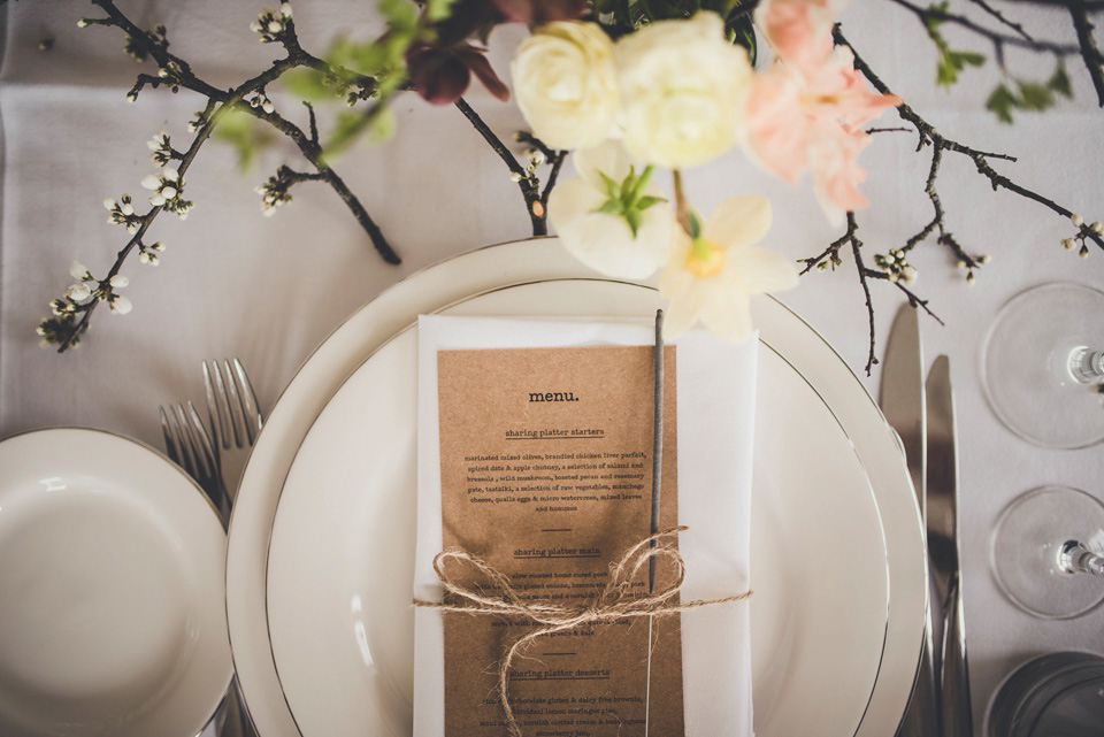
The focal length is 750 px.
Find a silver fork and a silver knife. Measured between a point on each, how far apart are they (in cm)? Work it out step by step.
Silver fork: at (231, 417), depth: about 34.7 cm
Silver knife: at (947, 552), depth: about 34.8 cm
Gap in the image plane: about 33.7 cm
Depth gap = 34.8 - 34.7 = 0.1 cm
Total distance = sqrt(gap in the image plane^2 + depth gap^2) = sqrt(33.7^2 + 0.1^2) = 33.7 cm
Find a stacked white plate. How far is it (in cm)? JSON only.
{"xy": [365, 521], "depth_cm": 31.6}
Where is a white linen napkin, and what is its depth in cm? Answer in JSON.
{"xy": [697, 506], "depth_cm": 31.0}
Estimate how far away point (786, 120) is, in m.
0.18
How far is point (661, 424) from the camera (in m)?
0.31
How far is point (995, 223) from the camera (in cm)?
36.1
